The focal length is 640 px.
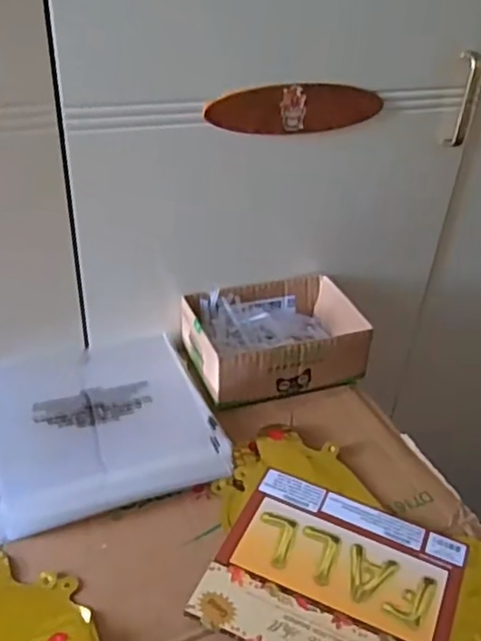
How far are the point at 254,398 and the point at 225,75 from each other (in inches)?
15.29

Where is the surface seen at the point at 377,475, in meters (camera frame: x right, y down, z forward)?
(0.133, 0.150, 0.613)

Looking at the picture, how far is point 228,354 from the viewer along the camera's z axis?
650mm

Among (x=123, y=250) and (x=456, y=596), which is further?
(x=123, y=250)

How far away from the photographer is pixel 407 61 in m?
0.722

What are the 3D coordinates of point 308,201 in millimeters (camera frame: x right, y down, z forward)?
(82, -144, 777)

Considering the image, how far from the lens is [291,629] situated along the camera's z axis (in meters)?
0.483

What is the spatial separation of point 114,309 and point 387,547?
0.395m

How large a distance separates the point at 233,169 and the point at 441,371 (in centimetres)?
114.6

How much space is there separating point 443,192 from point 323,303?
0.206 m

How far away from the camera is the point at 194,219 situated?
0.751 metres

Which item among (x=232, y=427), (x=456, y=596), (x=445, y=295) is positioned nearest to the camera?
(x=456, y=596)

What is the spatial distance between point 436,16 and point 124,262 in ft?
1.422

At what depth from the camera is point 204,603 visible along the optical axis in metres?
0.497

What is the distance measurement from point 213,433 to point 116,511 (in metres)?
0.118

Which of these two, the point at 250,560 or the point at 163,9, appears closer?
the point at 250,560

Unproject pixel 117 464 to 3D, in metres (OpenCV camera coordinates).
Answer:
(-0.115, 0.135, 0.603)

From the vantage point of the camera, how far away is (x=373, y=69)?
738 mm

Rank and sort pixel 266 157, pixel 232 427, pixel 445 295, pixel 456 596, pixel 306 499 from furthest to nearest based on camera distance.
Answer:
pixel 445 295
pixel 266 157
pixel 232 427
pixel 306 499
pixel 456 596

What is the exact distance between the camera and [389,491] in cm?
59.9

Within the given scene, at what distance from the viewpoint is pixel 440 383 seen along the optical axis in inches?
67.00

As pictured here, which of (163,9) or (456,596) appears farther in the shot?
(163,9)

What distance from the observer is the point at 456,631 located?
1.591 ft
